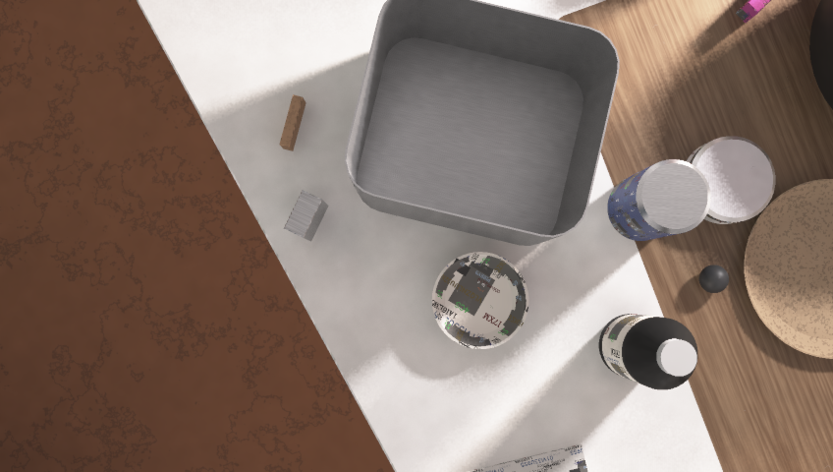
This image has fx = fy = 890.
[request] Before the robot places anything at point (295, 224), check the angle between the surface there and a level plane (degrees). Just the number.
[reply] 0
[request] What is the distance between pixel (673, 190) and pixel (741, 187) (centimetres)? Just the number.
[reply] 13
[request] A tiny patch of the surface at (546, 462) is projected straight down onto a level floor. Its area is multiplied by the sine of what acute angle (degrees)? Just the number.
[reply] 90
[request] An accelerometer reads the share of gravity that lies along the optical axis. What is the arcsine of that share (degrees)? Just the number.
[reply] 87
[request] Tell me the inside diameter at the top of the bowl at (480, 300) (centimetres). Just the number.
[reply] 9
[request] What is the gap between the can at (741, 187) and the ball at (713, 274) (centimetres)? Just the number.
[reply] 4
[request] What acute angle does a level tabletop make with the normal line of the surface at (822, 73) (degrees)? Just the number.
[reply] 9
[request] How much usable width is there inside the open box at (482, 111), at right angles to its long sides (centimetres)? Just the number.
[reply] 18
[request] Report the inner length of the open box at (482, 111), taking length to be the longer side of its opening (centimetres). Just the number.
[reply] 21
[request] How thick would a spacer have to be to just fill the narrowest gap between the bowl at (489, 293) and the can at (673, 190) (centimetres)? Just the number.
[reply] 11
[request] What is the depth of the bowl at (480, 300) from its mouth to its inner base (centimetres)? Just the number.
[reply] 2
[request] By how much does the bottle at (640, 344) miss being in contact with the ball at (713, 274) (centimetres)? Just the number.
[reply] 6
